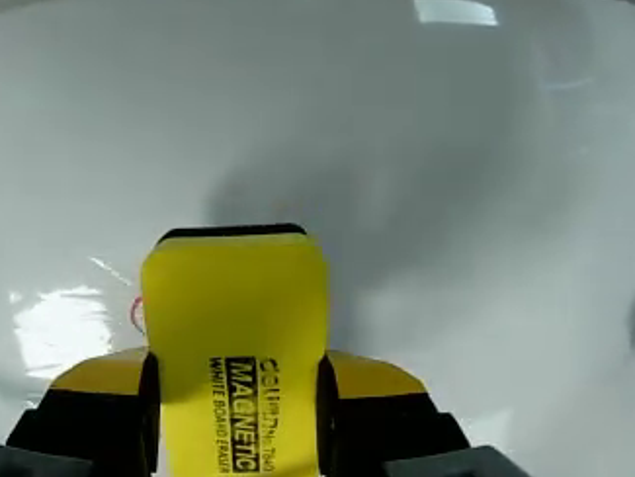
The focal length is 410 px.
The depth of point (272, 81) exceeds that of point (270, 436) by 5 cm.
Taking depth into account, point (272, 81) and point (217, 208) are 5 cm apart.
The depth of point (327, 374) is 10 cm.
